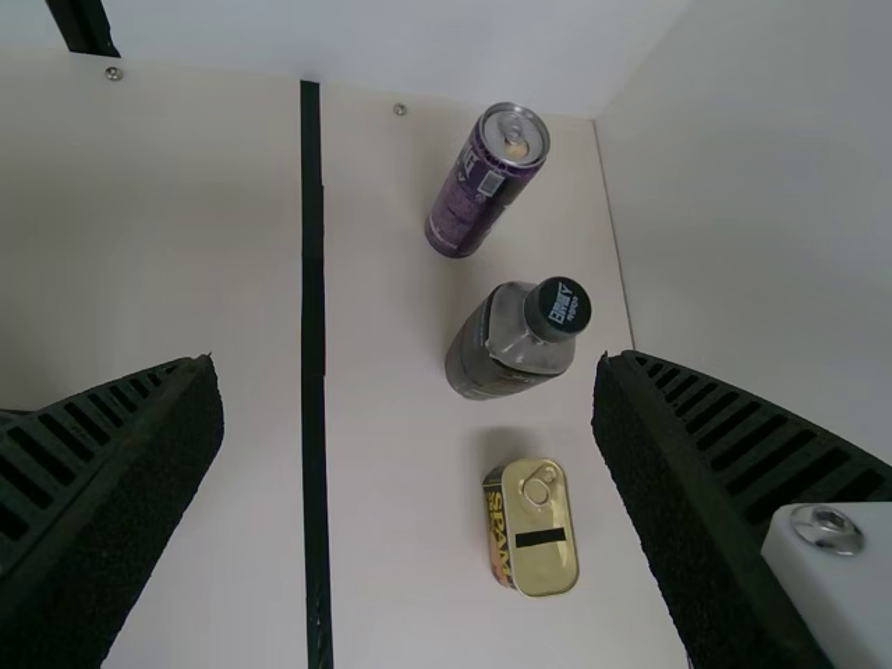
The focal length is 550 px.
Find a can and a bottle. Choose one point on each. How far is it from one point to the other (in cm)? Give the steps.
Can: pixel (503, 154), depth ~ 38.4 cm
Bottle: pixel (516, 342), depth ~ 36.3 cm
Difference across the image ~ 13.2 cm
Depth difference = 38.4 - 36.3 = 2.1 cm
Total distance = sqrt(difference across the image**2 + depth difference**2) = sqrt(13.2**2 + 2.1**2) = 13.4 cm
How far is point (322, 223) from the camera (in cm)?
49.0
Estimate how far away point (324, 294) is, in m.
0.471
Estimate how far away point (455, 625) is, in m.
0.422
